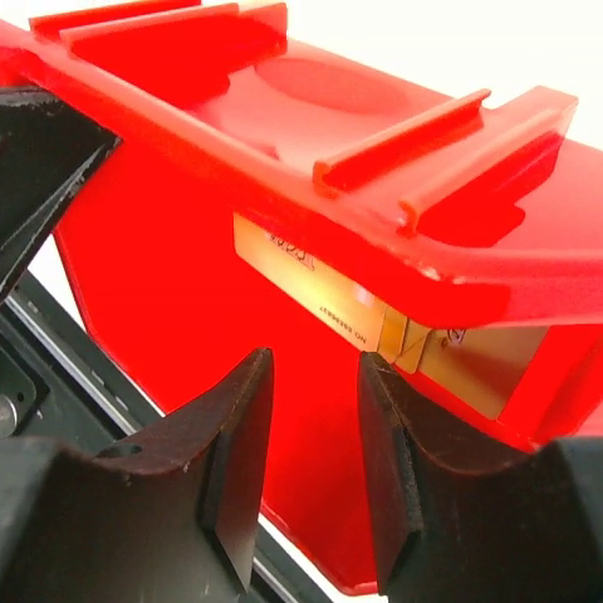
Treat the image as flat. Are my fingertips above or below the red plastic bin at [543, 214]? below
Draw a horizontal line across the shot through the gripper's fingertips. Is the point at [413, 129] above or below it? above
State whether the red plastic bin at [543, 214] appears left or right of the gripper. right
